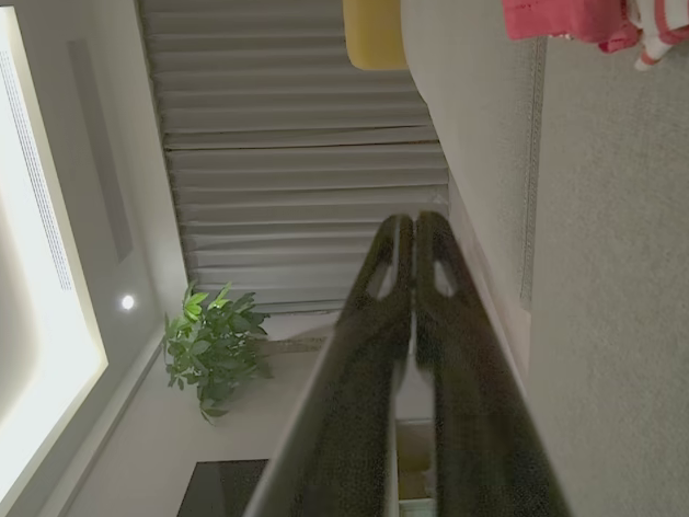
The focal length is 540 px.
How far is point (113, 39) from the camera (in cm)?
346.3
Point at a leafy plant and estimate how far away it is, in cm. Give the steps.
Pixel: (216, 333)
Endpoints: (211, 301), (222, 414)
Apparent span = sqrt((222 - 211)^2 + (414 - 301)^2) = 114 px
Actual span: about 70.4 cm
Distance = focal length * actual span / apparent span = 540 * 70.4 / 114 = 333.5 cm
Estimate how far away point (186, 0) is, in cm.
347.1
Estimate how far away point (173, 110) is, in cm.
370.9
